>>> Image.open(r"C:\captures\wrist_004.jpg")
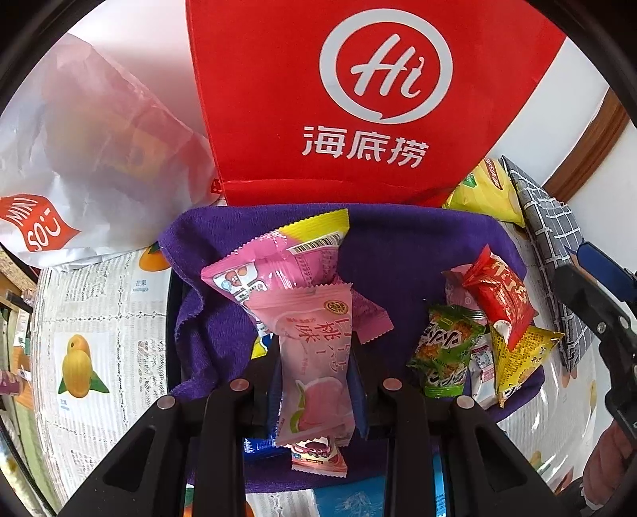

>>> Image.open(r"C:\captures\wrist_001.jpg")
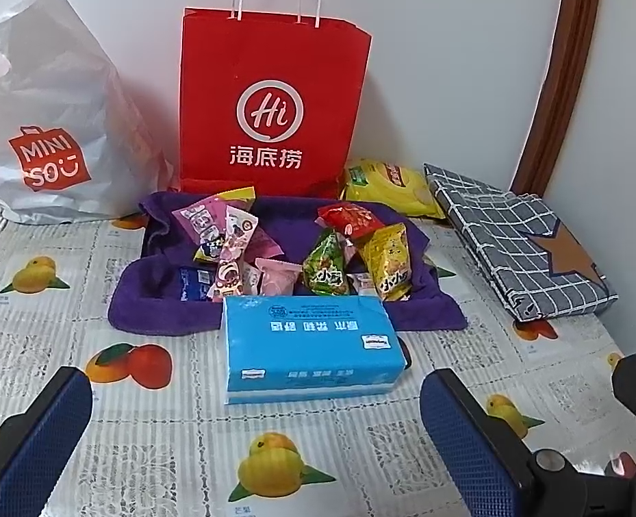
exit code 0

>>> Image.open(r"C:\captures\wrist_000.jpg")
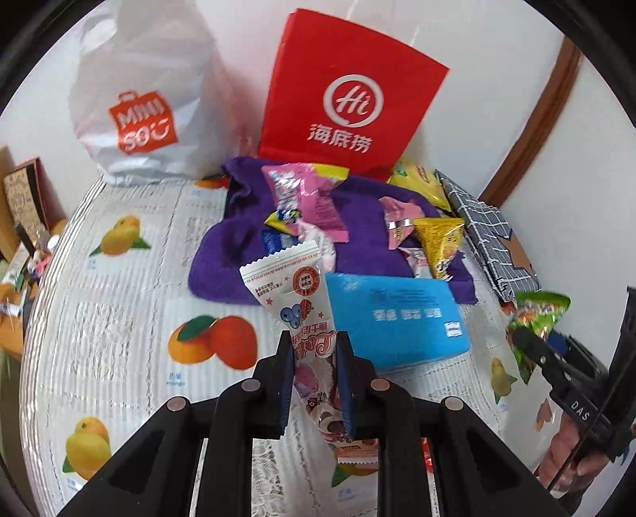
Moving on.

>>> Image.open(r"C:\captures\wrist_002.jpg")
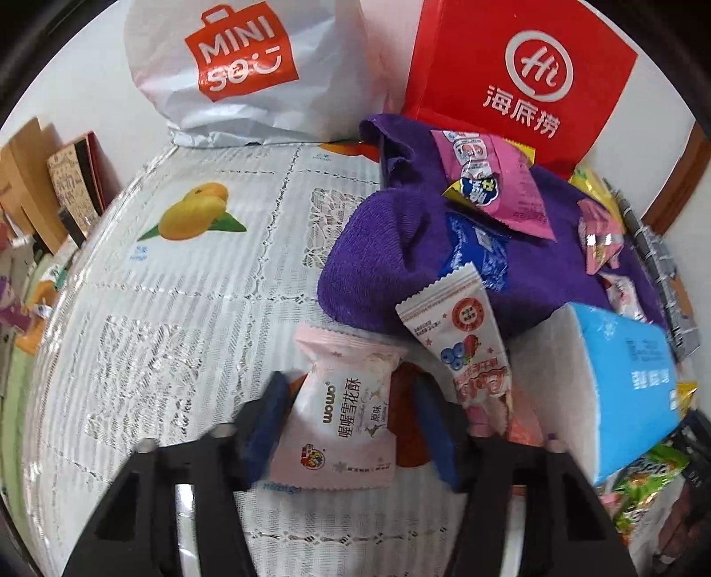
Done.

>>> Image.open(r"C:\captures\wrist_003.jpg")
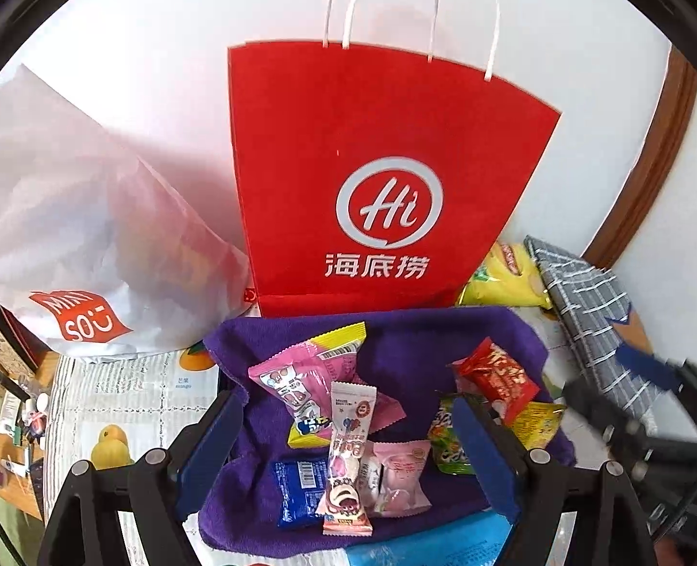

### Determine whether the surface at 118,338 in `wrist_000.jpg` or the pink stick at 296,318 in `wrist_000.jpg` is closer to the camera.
The pink stick at 296,318 in `wrist_000.jpg`

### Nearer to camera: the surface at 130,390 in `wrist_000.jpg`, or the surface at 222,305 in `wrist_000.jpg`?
The surface at 130,390 in `wrist_000.jpg`

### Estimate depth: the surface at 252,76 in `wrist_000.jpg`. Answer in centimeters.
30.3 cm

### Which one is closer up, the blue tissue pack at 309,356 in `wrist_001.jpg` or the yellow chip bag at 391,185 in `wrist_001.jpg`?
The blue tissue pack

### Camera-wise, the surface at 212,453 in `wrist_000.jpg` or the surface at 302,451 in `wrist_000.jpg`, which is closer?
The surface at 212,453 in `wrist_000.jpg`

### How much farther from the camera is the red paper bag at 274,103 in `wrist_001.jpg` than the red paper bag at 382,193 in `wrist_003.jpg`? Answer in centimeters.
28.7 cm

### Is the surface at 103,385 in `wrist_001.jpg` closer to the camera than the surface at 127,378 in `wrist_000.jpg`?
No

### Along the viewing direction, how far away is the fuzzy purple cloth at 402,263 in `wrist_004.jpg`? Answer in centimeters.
21.8 cm

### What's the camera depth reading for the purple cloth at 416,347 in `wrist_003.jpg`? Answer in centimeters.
30.9 cm

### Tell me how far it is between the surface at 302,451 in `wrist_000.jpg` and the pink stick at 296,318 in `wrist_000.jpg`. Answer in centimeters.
13.5 cm

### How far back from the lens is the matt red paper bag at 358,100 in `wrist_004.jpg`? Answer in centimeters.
12.1 cm

